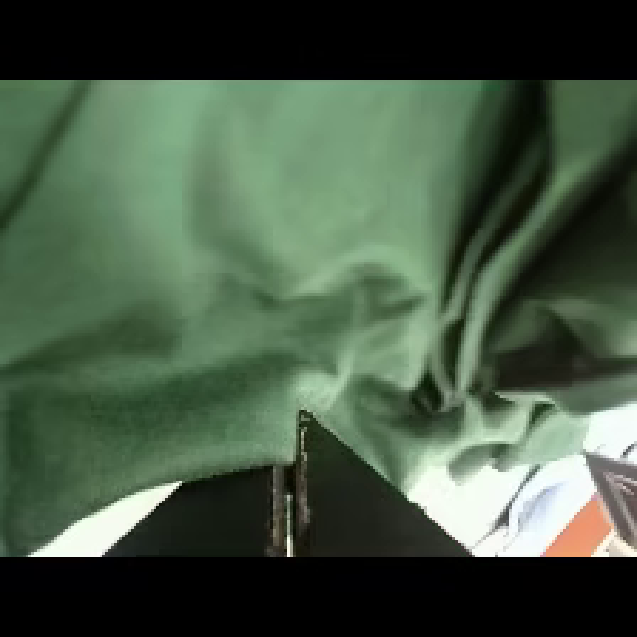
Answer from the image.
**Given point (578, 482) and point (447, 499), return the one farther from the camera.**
Point (578, 482).

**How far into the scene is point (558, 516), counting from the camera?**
70.1 cm.

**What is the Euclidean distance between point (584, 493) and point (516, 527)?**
7.9 cm.

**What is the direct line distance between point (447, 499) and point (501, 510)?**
21.3 cm.

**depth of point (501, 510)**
63.5 cm.

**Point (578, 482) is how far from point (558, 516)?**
5.0 cm.

